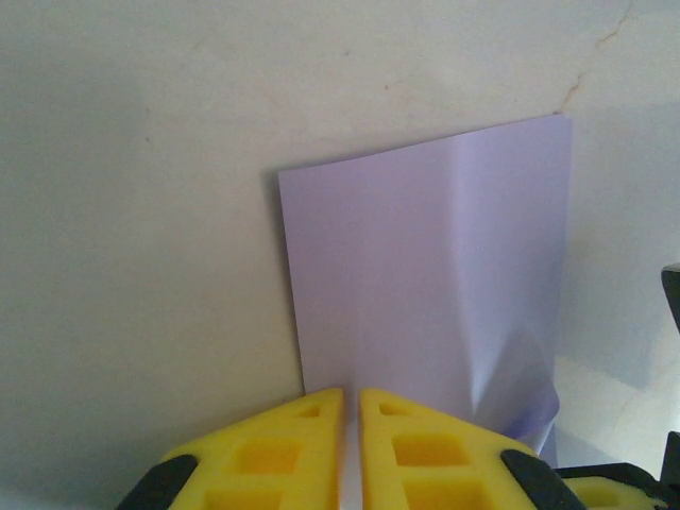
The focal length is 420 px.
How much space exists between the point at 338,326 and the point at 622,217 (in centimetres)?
13.0

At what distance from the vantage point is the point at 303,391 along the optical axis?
87 millimetres

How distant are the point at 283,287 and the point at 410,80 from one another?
4.9cm

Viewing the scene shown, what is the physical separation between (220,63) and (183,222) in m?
0.025

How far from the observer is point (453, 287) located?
0.351 ft

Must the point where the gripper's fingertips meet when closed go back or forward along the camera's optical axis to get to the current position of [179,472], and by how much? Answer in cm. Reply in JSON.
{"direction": "back", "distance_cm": 3.4}

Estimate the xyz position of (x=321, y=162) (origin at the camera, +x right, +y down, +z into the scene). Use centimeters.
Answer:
(-0.4, -1.7, 7.7)

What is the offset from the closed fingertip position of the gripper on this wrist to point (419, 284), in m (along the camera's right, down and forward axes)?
(0.017, -0.028, 0.006)

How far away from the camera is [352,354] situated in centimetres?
9.2

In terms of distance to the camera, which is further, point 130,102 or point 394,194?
point 394,194

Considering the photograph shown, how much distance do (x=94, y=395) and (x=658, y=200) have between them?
0.207 meters

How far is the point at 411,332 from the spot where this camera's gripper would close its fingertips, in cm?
2.4

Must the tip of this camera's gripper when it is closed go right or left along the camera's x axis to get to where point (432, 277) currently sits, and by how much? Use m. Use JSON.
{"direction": "right", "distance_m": 0.021}

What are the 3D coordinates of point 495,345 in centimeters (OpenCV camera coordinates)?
(4.6, 2.7, 12.5)

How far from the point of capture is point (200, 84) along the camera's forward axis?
0.062 m

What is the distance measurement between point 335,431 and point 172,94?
6.0 centimetres

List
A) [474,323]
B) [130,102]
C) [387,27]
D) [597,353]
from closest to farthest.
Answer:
[130,102], [387,27], [474,323], [597,353]

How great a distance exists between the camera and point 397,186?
0.292 feet

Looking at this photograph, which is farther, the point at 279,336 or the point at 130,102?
the point at 279,336

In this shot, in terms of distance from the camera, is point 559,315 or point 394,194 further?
point 559,315

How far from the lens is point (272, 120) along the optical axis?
7.0 centimetres

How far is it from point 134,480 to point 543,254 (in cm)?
12.1

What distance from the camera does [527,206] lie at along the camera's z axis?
11.8 centimetres

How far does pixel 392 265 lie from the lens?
0.305ft

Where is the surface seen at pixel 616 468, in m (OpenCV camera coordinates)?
(0.084, 0.065, 0.126)

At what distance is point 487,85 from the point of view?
98 millimetres

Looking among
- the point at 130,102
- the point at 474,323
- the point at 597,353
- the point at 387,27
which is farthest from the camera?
the point at 597,353
